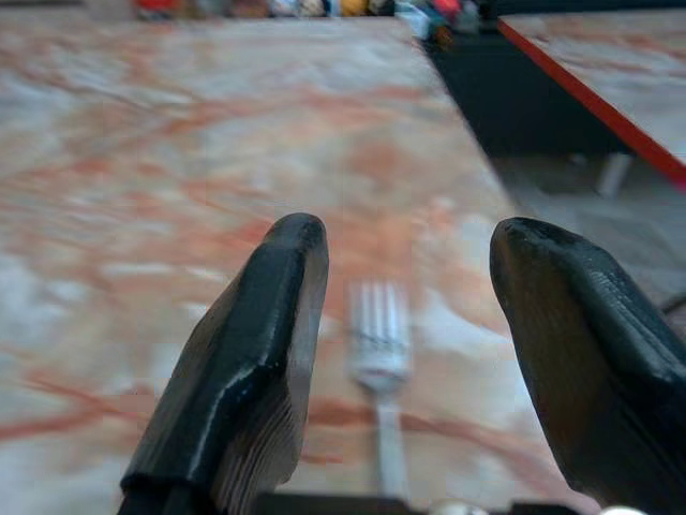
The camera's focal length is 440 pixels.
The distance between the lens and the spot at (102, 190) is 314 mm.
From the viewpoint of this photo, the spot at (381, 486) is 139 mm away.
Of the spot at (319, 109) and the spot at (363, 255), the shallower in depth is the spot at (363, 255).
Looking through the camera, the spot at (461, 343) is about 186 mm away.
Seen from the camera, of the spot at (165, 321) and the spot at (617, 290) the further one is the spot at (165, 321).
